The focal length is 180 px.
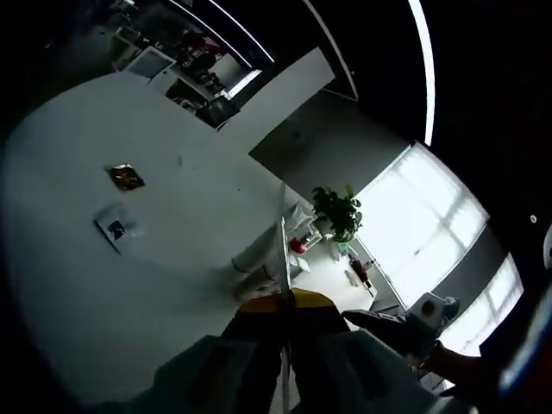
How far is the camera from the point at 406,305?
5.442 feet

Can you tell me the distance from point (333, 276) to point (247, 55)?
21.219ft

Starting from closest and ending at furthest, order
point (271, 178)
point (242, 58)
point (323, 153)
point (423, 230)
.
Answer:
1. point (271, 178)
2. point (423, 230)
3. point (323, 153)
4. point (242, 58)

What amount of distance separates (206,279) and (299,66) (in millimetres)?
3092

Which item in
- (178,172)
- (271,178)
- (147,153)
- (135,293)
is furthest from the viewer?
(271,178)

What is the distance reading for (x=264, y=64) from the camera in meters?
4.675

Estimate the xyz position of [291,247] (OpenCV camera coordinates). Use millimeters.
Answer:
(19, 66, 298)

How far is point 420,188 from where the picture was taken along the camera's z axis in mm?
2026

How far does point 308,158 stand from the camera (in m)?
3.142

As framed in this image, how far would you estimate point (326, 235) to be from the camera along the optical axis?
3.588ft

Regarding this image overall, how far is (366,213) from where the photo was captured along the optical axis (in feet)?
7.933

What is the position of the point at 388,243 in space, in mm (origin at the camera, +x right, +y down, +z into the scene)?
(1471, 491, 2107)

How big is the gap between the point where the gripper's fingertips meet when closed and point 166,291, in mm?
167

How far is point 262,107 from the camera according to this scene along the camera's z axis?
8.394ft

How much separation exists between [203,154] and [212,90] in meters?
3.404

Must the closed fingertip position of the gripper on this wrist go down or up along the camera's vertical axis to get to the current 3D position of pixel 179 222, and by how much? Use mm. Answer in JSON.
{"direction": "up", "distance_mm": 23}

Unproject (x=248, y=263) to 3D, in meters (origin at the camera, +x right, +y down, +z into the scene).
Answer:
(-0.049, 0.091, 0.281)

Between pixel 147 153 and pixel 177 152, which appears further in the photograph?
pixel 177 152

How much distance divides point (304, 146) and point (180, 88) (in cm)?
236.6

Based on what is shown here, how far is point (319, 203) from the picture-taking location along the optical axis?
3.550ft

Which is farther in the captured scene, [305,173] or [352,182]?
[305,173]

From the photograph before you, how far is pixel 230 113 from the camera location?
1.875 meters

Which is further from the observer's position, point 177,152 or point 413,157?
point 413,157

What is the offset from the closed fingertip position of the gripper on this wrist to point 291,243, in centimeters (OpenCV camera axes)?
(2.2, 1.0, 17.4)

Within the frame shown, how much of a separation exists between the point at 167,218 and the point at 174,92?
2.439 m

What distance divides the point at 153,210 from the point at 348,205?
100.1 centimetres

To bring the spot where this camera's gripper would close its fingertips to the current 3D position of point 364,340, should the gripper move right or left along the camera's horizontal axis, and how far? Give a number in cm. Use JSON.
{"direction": "right", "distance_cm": 3.3}
